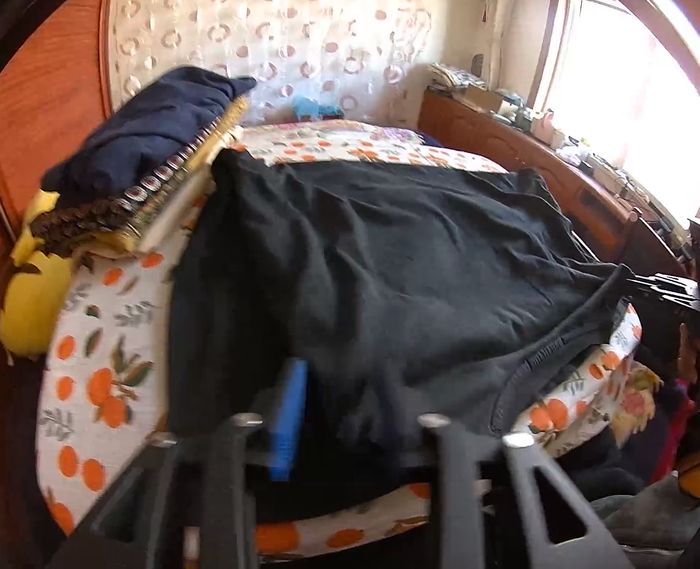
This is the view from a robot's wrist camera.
Depth estimate for the spot at column 497, row 331, please. Roughly is fine. Don't use digits.
Answer: Sixteen centimetres
is there a black garment here
(yes/no)
Answer: Yes
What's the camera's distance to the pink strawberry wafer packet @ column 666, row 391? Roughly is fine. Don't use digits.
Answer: Pink strawberry wafer packet not found
I'd like to know the distance between the spot at column 327, row 324 and the spot at column 219, row 329. Roughly is fine. Don't use digits.
Answer: Six centimetres
What distance separates the bed @ column 103, row 357 from the camera? Roughly is fine. Don't use digits.
Answer: Twelve centimetres
